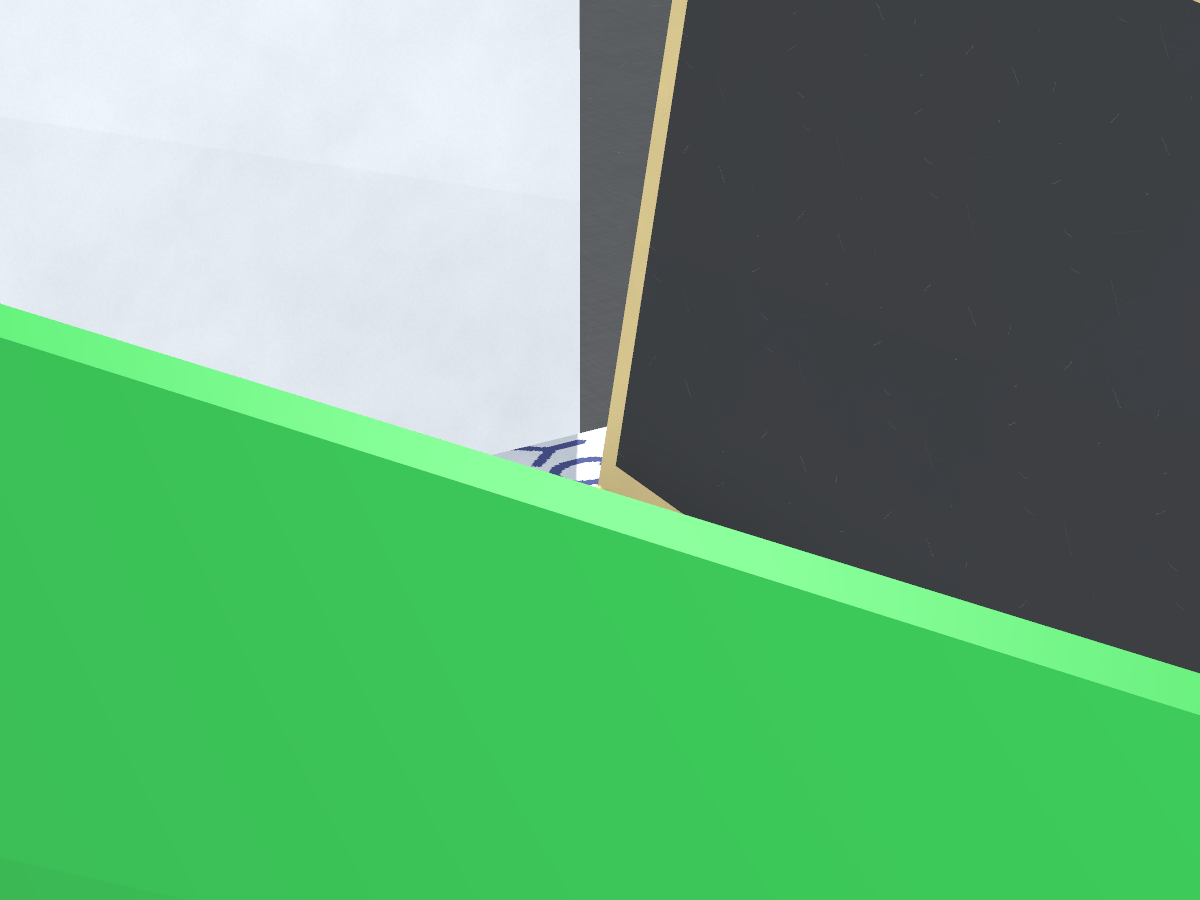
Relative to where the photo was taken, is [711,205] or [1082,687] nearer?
[1082,687]

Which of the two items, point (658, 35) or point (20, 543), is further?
point (658, 35)

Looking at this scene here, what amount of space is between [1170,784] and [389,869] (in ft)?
0.555

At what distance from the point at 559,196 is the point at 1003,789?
0.680 meters

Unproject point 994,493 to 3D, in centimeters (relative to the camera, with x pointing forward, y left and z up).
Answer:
(102.8, -10.0, -1.1)

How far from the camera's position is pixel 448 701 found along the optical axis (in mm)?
696

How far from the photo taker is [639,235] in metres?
1.179

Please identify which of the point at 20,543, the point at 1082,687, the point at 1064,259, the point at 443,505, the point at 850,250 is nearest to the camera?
the point at 1082,687

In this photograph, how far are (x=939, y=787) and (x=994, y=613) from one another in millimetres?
29

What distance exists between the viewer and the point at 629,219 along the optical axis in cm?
422.6

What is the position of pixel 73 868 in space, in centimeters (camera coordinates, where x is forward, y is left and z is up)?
(77.4, 10.1, -8.0)

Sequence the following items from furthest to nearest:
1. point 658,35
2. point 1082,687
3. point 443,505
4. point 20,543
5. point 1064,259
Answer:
point 658,35
point 1064,259
point 20,543
point 443,505
point 1082,687

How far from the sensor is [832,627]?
63.7 centimetres

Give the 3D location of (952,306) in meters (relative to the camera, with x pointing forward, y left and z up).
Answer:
(1.042, -0.091, 0.037)

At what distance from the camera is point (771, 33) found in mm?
1113

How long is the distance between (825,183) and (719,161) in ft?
0.180

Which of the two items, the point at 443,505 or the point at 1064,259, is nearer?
the point at 443,505

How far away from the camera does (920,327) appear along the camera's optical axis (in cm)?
105.5

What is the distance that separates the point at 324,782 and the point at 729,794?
0.305 ft

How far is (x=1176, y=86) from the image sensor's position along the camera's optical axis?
0.959 metres

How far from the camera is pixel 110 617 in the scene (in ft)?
2.442

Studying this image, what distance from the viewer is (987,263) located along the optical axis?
1028 mm

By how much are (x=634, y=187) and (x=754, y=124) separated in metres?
3.204
